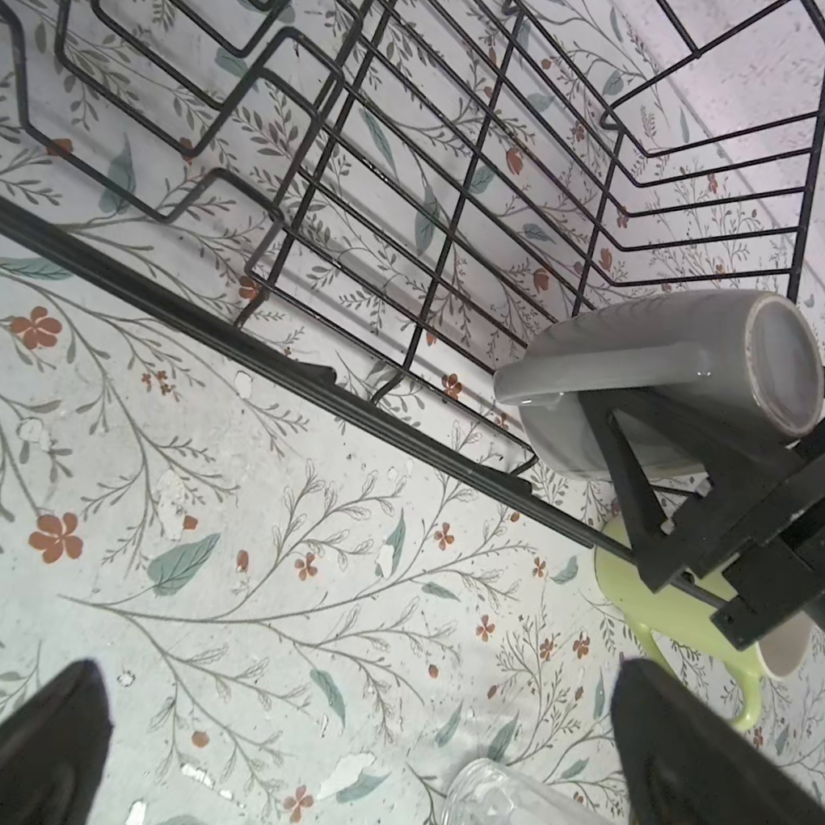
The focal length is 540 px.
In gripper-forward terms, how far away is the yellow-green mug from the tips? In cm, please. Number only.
17
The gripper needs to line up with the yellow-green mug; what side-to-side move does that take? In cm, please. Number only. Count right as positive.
+19
